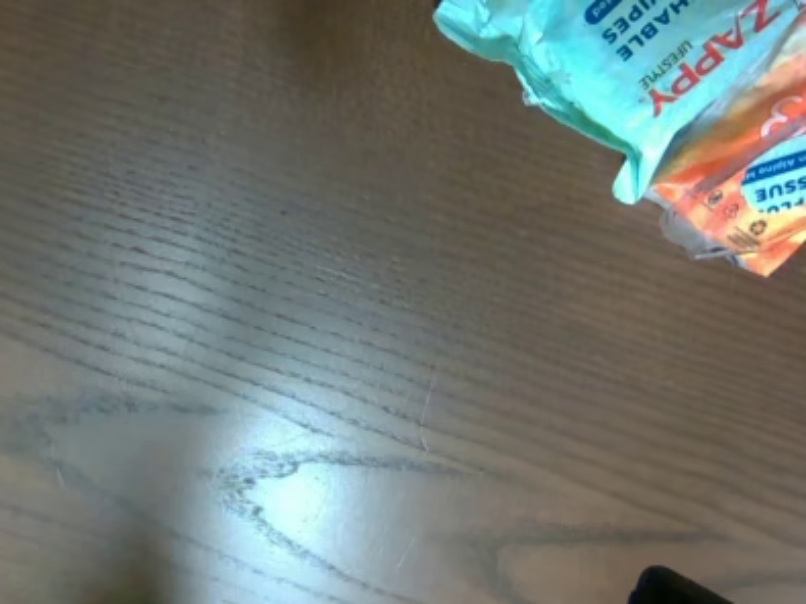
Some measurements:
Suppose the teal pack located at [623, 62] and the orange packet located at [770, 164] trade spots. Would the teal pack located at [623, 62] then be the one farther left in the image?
no

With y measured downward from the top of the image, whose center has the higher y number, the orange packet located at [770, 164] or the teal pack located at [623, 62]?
the orange packet

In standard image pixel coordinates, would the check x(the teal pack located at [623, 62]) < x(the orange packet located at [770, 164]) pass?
yes

